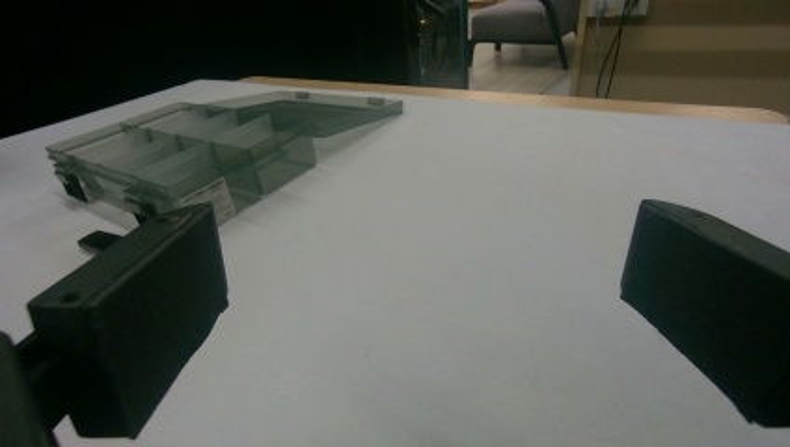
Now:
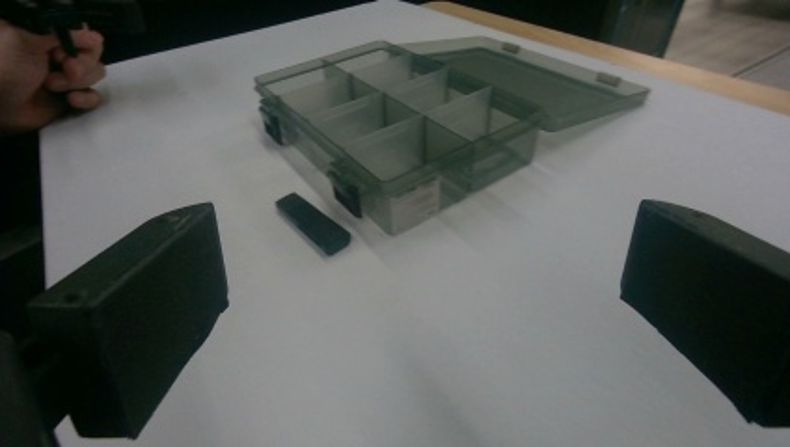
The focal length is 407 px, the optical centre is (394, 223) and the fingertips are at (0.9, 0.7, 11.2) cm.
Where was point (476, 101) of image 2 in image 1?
[258, 127]
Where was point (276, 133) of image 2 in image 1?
[78, 191]
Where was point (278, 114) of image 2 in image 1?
[74, 171]
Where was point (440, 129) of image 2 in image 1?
[223, 148]
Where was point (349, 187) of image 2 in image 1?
[144, 205]
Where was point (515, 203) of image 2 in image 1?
[305, 194]
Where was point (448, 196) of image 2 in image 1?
[241, 200]
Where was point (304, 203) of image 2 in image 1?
[107, 235]
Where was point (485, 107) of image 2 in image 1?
[269, 131]
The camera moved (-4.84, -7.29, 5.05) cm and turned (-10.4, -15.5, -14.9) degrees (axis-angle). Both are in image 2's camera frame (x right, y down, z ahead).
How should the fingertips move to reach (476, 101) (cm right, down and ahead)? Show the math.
In image 1: (258, 127)
Lens distortion: small
With the camera's turn undone = (258, 127) rotated by (10.4, 15.5, 14.9) degrees = (406, 32)
Shift in x = 406 - 476 = -70 px
Pixels from centre = 406 - 394 = 12 px
Depth = (focal length × move right - pixels from centre × move ahead) / shift = (407 × (-4.84) - 12 × 5.05) / (-70) = (-1969.88 - 60.6) / (-70) = -2030.48 / (-70) = 29.0 cm
Right of the camera = (x - centre x) × depth / focal length = (476 - 394) × 29.0 / 407 = 5.8 cm
Down from the camera = (y - centre y) × depth / focal length = (101 - 223) × 29.0 / 407 = -8.7 cm
Offset = (right, down, depth) - fingertips = (5.8, -8.7, 29.0) - (0.9, 0.7, 11.2) = (4.9, -9.4, 17.8) cm
Would the fingertips close on that exact spot? no
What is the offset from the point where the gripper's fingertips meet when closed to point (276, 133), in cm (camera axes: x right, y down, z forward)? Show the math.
In image 1: (78, 191)
Lens distortion: small
With the camera's turn undone = (78, 191) rotated by (10.4, 15.5, 14.9) degrees = (241, 66)
Shift in y = 66 - 133 = -67 px
Pixels from centre = 66 - 223 = -157 px
Depth = (focal length × move down - pixels from centre × move ahead) / shift = (407 × (-7.29) - (-157) × 5.05) / (-67) = (-2967.03 - (-792.85)) / (-67) = -2174.18 / (-67) = 32.5 cm
Right of the camera = (x - centre x) × depth / focal length = (276 - 394) × 32.5 / 407 = -9.4 cm
Down from the camera = (y - centre y) × depth / focal length = (133 - 223) × 32.5 / 407 = -7.2 cm
Offset = (right, down, depth) - fingertips = (-9.4, -7.2, 32.5) - (0.9, 0.7, 11.2) = (-10.3, -7.9, 21.3) cm
Would the fingertips close on that exact spot? no
